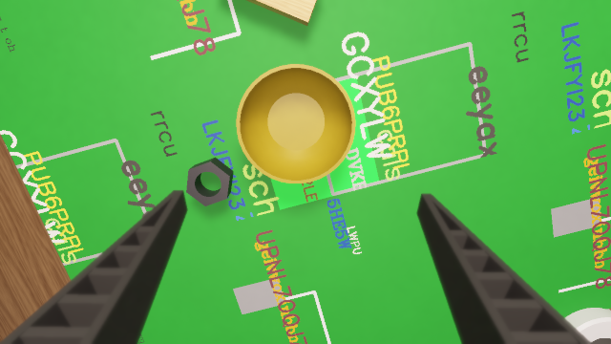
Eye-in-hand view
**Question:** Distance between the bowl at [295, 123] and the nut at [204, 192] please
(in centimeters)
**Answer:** It's about 11.0 centimeters.

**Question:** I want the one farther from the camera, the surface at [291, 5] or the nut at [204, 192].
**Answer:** Looks like the nut at [204, 192].

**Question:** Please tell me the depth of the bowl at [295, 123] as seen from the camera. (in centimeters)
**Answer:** That's 33.4 centimeters.

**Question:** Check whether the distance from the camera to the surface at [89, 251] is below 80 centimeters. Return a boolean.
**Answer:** true

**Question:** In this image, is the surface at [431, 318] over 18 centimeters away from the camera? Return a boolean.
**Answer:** true

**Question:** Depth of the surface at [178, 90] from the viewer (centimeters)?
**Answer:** Somewhere near 32.8 centimeters.

